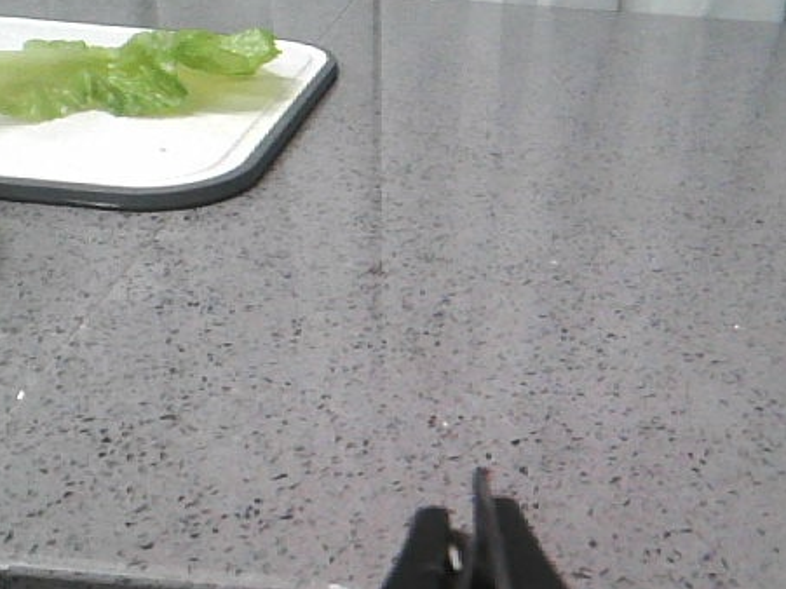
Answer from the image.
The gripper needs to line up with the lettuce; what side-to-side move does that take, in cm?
left 19.5 centimetres
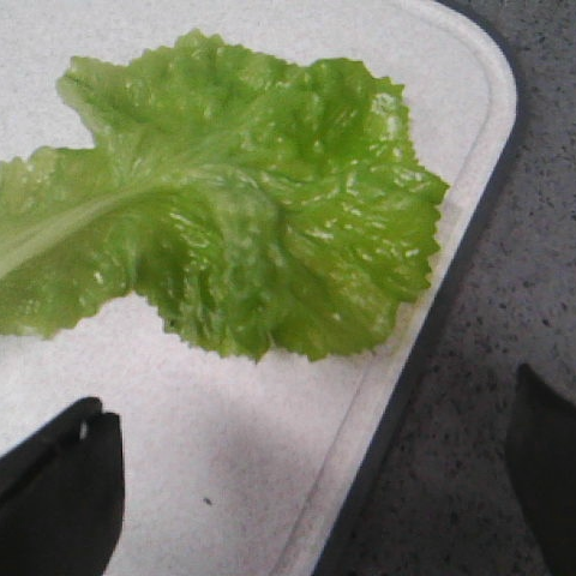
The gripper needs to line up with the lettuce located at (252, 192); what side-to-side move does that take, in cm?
left 1.8 centimetres
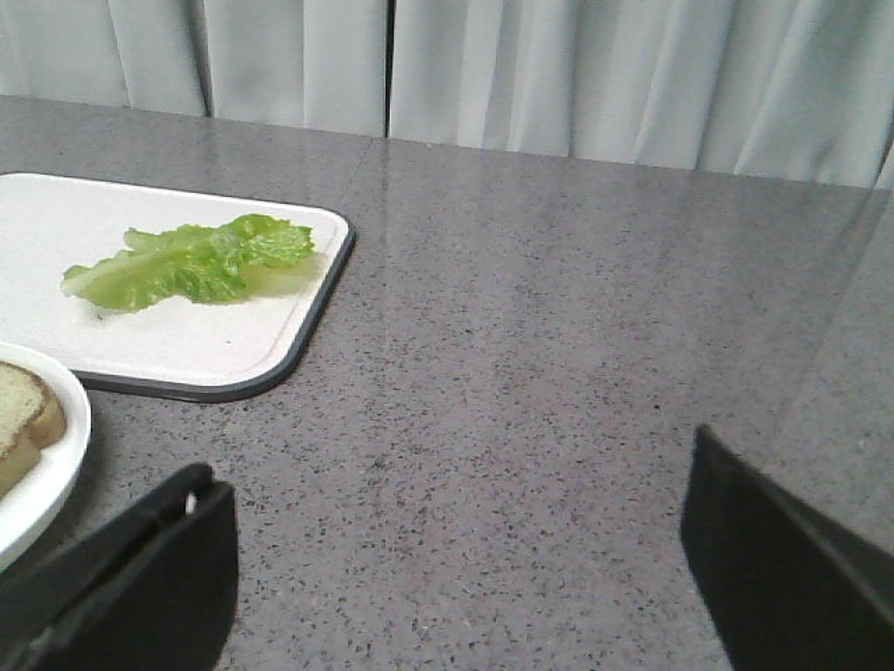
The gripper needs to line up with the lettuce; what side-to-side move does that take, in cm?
left 17.1 centimetres
